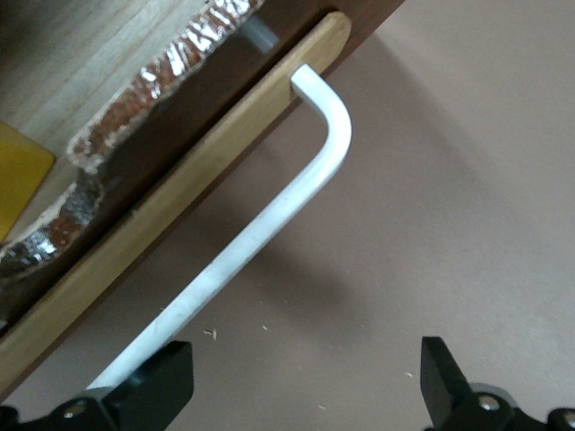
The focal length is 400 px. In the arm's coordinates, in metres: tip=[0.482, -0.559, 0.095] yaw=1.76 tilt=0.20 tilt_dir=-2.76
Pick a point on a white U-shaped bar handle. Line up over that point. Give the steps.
White U-shaped bar handle: at (316, 92)
Where the gripper would land: (321, 315)
Gap right in the picture: about 0.011 m
Gap up in the picture: about 0.095 m
Picture right, in the arm's axes = (cos(yaw), sin(yaw)) = (cos(1.76), sin(1.76)) = (-0.188, 0.982)
Picture up, in the arm's axes = (-sin(yaw), cos(yaw)) = (-0.982, -0.188)
Move = gap right * picture right + gap up * picture up = 0.011 * (-0.188, 0.982) + 0.095 * (-0.982, -0.188) = (-0.095, -0.007) m
Target = tip + move = (0.482, -0.559) + (-0.095, -0.007) = (0.387, -0.566) m
Distance to move = sqrt((-0.095)^2 + (-0.007)^2) = 0.095 m
Lined up to begin with (within 0.02 m)? 0.095 >= 0.02, so no
